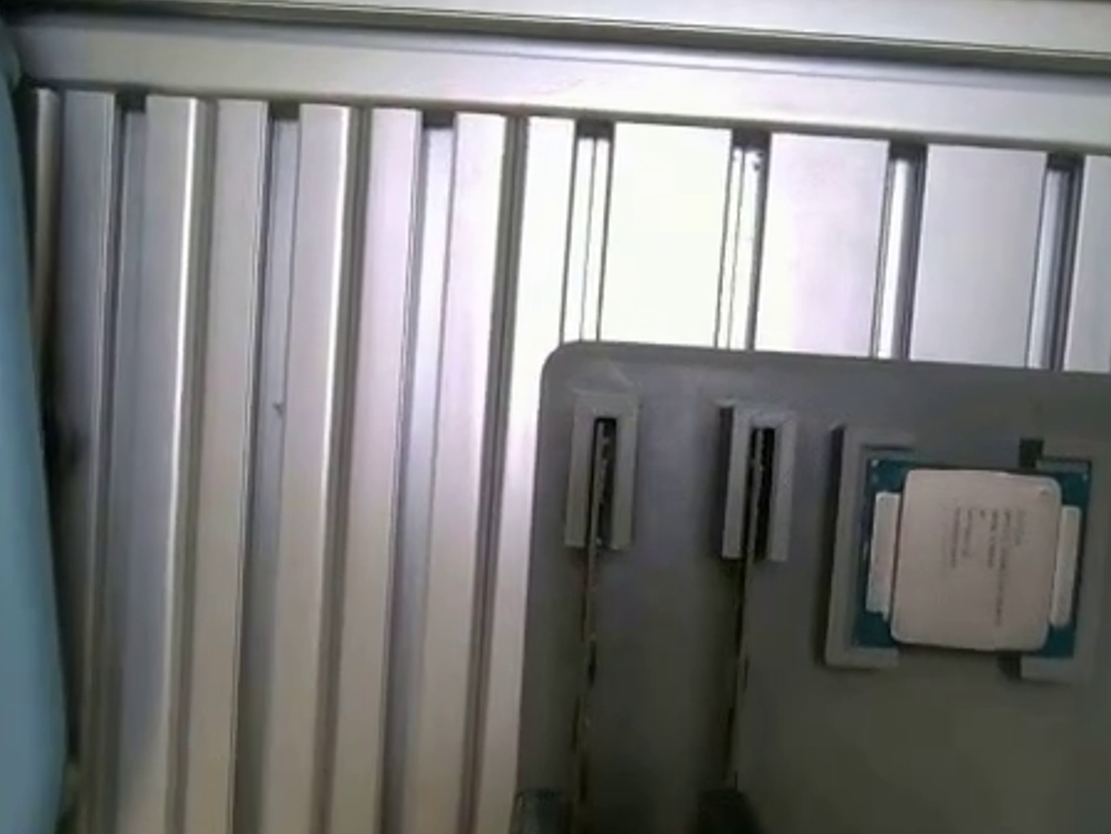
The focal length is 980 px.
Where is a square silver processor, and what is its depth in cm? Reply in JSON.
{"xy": [973, 560], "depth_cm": 23.0}
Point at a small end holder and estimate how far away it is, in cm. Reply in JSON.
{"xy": [602, 473], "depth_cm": 22.3}
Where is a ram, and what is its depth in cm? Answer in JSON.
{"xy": [590, 679], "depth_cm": 24.6}
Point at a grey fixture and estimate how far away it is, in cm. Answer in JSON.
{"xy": [958, 830], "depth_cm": 24.7}
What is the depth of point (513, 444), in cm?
25.5
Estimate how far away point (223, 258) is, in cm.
25.5
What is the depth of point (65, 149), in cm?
25.3
